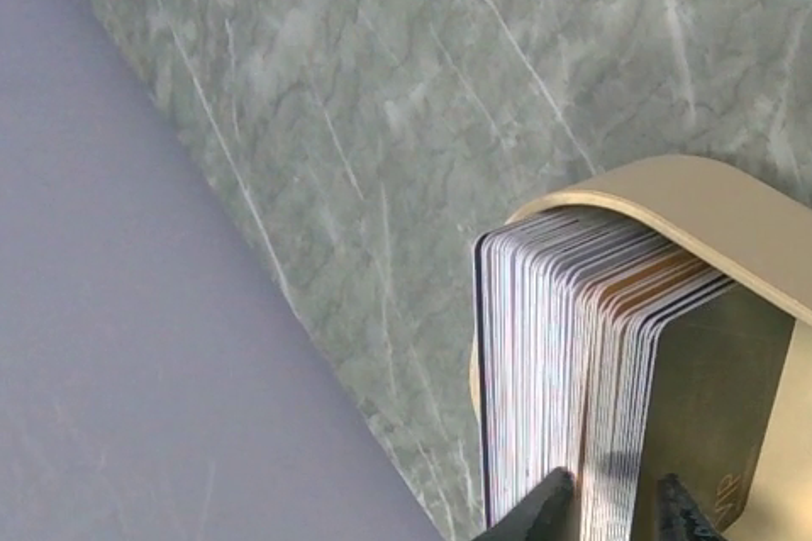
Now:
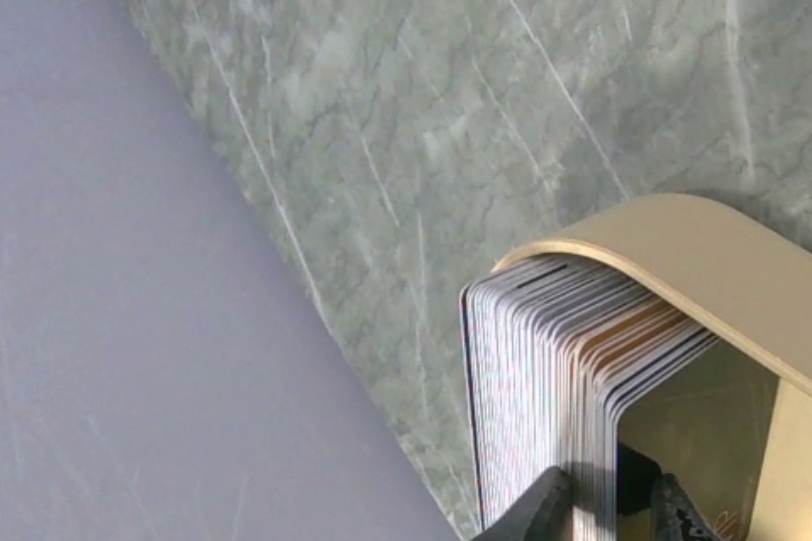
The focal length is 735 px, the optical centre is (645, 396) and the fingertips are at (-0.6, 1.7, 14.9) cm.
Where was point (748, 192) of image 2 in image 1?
[690, 132]
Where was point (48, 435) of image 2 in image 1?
[12, 418]
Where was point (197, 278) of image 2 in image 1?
[162, 265]
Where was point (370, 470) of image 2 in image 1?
[339, 452]
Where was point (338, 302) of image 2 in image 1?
[304, 284]
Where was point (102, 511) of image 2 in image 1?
[69, 493]
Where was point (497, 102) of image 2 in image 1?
[454, 66]
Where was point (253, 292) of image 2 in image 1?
[219, 279]
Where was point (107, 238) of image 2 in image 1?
[71, 225]
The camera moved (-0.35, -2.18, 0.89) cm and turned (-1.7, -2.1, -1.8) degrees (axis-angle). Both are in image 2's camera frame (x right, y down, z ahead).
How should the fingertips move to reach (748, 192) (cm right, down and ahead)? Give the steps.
Match in image 1: (690, 132)
Lens distortion: small
With the camera's turn undone = (690, 132) rotated by (1.7, 2.1, 1.8) degrees = (727, 108)
Disparity in y = 108 - 192 = -84 px
Pixels from centre = 108 - 396 = -288 px
Depth = (focal length * move down - pixels from centre * move ahead) / disparity = (735 * (-2.18) - (-288) * 0.89) / (-84) = (-1602.3 - (-256.32)) / (-84) = -1345.98 / (-84) = 16.0 cm
Right of the camera = (x - centre x) * depth / focal length = (748 - 645) * 16.0 / 735 = 2.2 cm
Down from the camera = (y - centre y) * depth / focal length = (192 - 396) * 16.0 / 735 = -4.4 cm
From the fingertips = (right, down, depth) - fingertips = (2.2, -4.4, 16.0) - (-0.6, 1.7, 14.9) = (2.8, -6.1, 1.1) cm
Between the fingers? no
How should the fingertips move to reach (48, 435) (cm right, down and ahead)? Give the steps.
Match in image 1: (12, 418)
Lens distortion: small
With the camera's turn undone = (12, 418) rotated by (1.7, 2.1, 1.8) degrees = (58, 377)
Disparity in y = 377 - 435 = -58 px
Pixels from centre = 377 - 396 = -19 px
Depth = (focal length * move down - pixels from centre * move ahead) / disparity = (735 * (-2.18) - (-19) * 0.89) / (-58) = (-1602.3 - (-16.91)) / (-58) = -1585.39 / (-58) = 27.3 cm
Right of the camera: about -22.6 cm
Down from the camera: about 1.4 cm
From the fingertips = (right, down, depth) - fingertips = (-22.6, 1.4, 27.3) - (-0.6, 1.7, 14.9) = (-22.0, -0.3, 12.4) cm
Between the fingers? no
